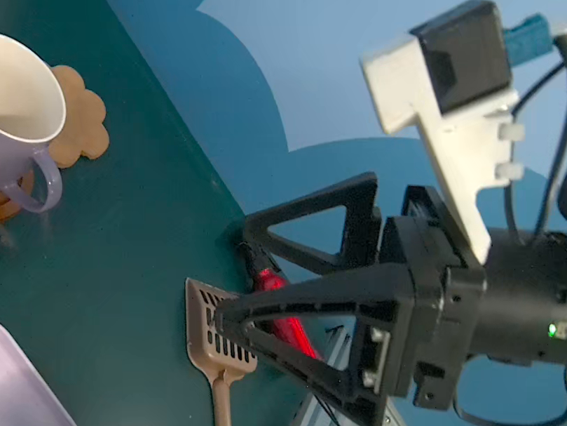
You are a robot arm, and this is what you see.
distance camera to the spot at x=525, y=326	0.232 meters
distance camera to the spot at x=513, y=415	0.705 meters
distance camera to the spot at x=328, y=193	0.267 meters
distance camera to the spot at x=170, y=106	0.617 meters
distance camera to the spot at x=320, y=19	0.591 meters
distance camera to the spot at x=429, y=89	0.211 meters
